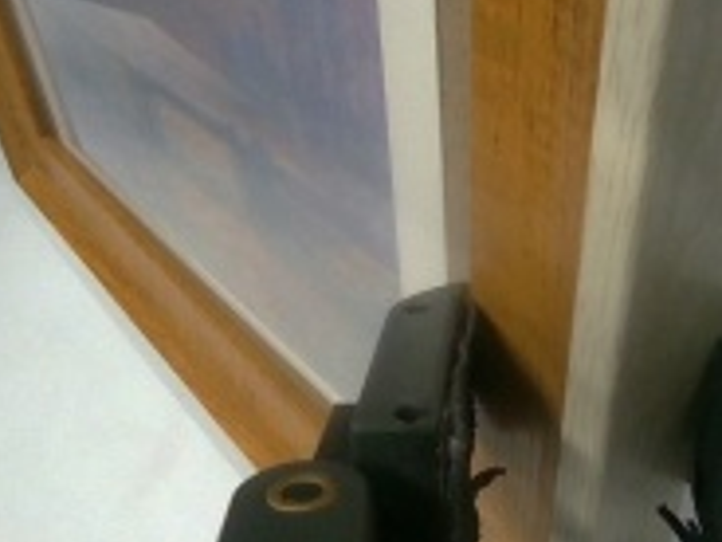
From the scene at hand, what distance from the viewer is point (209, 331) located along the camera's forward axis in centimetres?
22.1

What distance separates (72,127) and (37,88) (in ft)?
0.070

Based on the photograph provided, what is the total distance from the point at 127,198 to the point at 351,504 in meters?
0.204

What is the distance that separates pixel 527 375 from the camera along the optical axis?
89mm

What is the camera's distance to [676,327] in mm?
80

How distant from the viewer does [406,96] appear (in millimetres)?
97

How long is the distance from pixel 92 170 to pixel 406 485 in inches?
8.83

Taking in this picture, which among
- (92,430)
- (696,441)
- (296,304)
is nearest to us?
(696,441)

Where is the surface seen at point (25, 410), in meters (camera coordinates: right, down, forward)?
(-0.091, 0.039, 0.250)

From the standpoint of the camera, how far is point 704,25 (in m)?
0.065

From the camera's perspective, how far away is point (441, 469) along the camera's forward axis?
0.242 feet

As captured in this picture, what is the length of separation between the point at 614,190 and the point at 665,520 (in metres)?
0.042

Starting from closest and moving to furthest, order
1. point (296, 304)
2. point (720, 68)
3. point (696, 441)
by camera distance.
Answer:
point (720, 68), point (696, 441), point (296, 304)

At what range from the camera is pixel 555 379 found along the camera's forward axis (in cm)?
8.6

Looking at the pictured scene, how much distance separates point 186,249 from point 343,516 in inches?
6.85

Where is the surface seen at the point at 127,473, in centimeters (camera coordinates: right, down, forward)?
(-5.7, 5.1, 22.1)

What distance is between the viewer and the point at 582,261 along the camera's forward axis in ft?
0.257

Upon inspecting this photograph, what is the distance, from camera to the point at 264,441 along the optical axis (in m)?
0.199

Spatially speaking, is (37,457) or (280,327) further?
(37,457)

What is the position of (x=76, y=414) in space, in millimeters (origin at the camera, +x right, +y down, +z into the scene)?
(-75, 39, 241)

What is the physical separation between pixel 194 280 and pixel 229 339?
26mm

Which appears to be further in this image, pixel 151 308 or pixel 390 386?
pixel 151 308

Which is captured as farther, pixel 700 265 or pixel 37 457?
pixel 37 457
